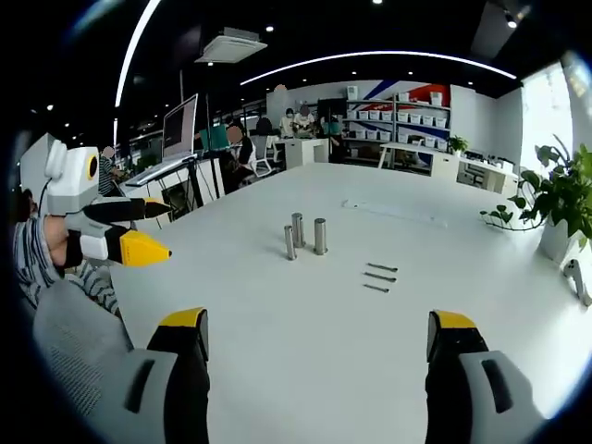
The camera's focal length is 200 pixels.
What's the depth to the spot at (377, 210) in cm? -> 51.7 cm
Depth estimate for the spot at (157, 313), please. (in cm) -> 22.0 cm
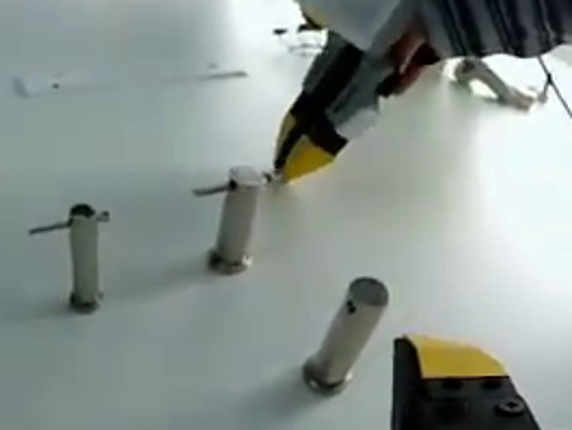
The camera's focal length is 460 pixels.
What's the depth to the spot at (471, 413) in cm? -> 8.3 cm
Depth estimate for the spot at (488, 11), please. (in cm) -> 27.2 cm
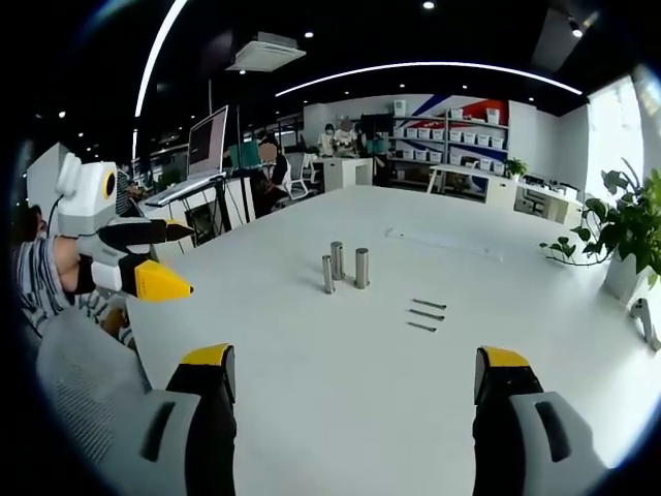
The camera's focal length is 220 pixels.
What's the depth to the spot at (275, 413) in cm? -> 16.7 cm
Depth estimate for the spot at (308, 296), please. (in cm) -> 34.0 cm
